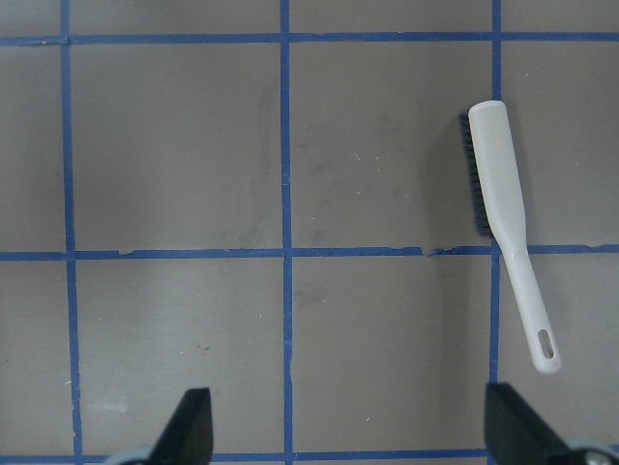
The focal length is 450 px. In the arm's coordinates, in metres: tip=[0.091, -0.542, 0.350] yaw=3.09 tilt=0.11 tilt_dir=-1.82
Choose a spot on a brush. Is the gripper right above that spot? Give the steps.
Brush: pixel (486, 135)
Where the gripper would land: (318, 287)
Error right in the picture ≈ 0.174 m
Error up in the picture ≈ 0.158 m
Picture right, in the arm's axes = (cos(yaw), sin(yaw)) = (cos(3.09), sin(3.09)) = (-0.999, 0.052)
Picture up, in the arm's axes = (-sin(yaw), cos(yaw)) = (-0.052, -0.999)
Move = error right * picture right + error up * picture up = 0.174 * (-0.999, 0.052) + 0.158 * (-0.052, -0.999) = (-0.182, -0.149) m
Target = tip + move = (0.091, -0.542) + (-0.182, -0.149) = (-0.091, -0.691) m
Length of the move = sqrt((-0.182)^2 + (-0.149)^2) = 0.235 m
Lined up (within 0.02 m)? 0.235 >= 0.02, so no
